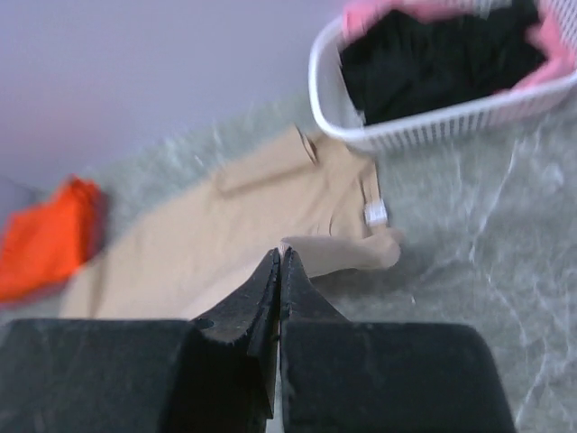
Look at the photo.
Prompt: Is pixel (484,264) set back farther from the camera than pixel (55,271)?
Response: no

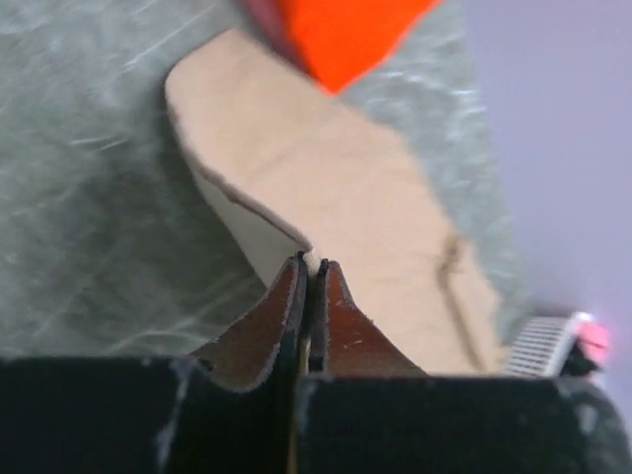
Prompt: Is pixel (454,284) set back farther from the camera than pixel (212,236)?
Response: yes

